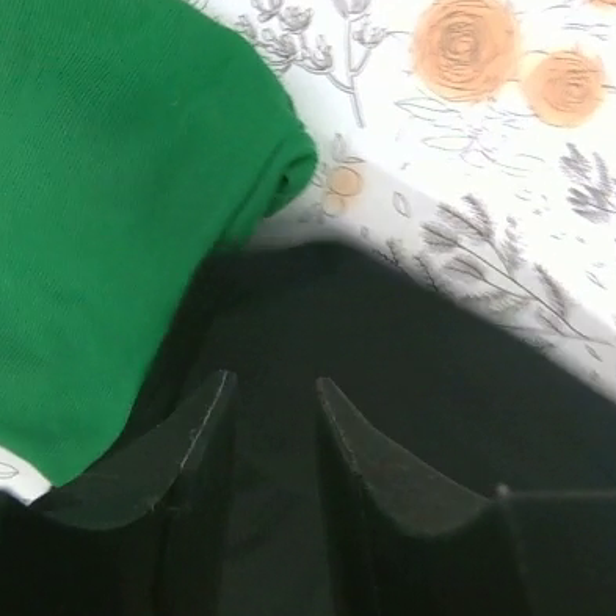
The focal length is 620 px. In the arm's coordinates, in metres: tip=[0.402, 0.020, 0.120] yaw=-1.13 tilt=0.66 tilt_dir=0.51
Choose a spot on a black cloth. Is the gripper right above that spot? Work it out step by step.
Black cloth: pixel (461, 392)
Where the gripper would land: (285, 310)
Offset right in the picture ≈ 0.069 m
Offset up in the picture ≈ -0.032 m
Picture right, in the arm's axes = (cos(yaw), sin(yaw)) = (cos(-1.13), sin(-1.13)) = (0.427, -0.904)
Picture up, in the arm's axes = (-sin(yaw), cos(yaw)) = (0.904, 0.427)
Move = offset right × picture right + offset up × picture up = 0.069 × (0.427, -0.904) + (-0.032) × (0.904, 0.427) = (0.001, -0.076) m
New position = tip + move = (0.402, 0.020) + (0.001, -0.076) = (0.403, -0.056) m
Length of the move = √(0.001² + (-0.076)²) = 0.076 m
Lined up (within 0.02 m)? 0.076 ≥ 0.02, so no
